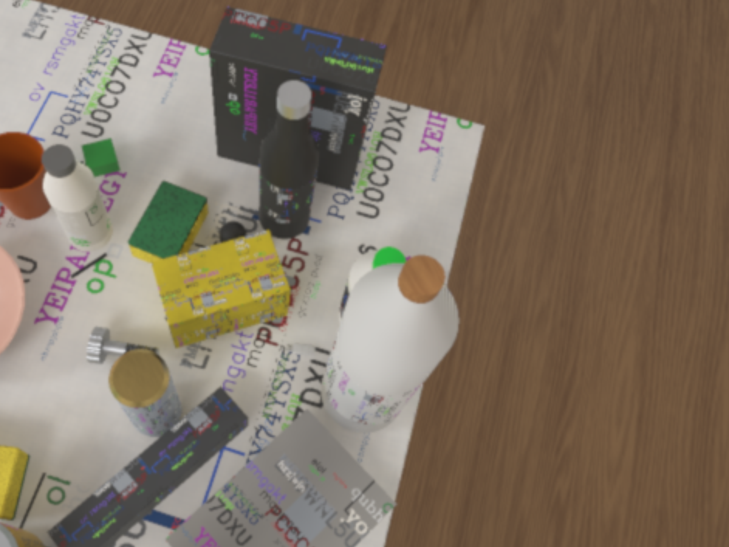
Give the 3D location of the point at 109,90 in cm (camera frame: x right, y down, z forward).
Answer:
(-32.0, -22.9, 90.5)

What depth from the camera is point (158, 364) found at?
64.2 centimetres

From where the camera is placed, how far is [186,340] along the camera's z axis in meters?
0.774

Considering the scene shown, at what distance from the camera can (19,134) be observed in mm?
770

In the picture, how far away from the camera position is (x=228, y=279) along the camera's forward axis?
0.746 metres

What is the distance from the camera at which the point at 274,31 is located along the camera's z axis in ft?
2.406

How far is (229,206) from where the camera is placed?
33.99 inches

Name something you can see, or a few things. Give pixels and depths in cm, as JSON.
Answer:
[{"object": "can", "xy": [146, 391], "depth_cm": 63.1}, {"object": "sponge", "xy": [169, 223], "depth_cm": 80.5}, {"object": "box", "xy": [147, 479], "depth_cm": 69.3}]

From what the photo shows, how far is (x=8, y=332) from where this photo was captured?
74.5cm

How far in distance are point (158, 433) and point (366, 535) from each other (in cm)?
22.5

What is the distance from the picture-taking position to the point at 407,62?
2169 mm

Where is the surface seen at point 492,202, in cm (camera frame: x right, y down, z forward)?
(33.6, -18.9, 201.7)
